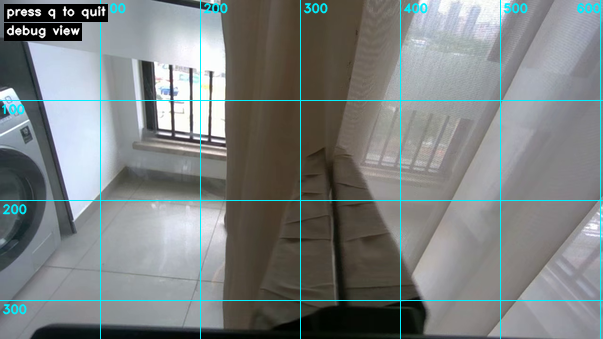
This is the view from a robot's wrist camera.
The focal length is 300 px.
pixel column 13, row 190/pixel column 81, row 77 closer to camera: Pixel column 13, row 190.
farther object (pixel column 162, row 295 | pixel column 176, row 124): Pixel column 176, row 124.
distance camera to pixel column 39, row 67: 1.23m.
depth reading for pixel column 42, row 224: 1.31m.
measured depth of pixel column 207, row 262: 1.60m.
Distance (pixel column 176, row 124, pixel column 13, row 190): 1.04m.
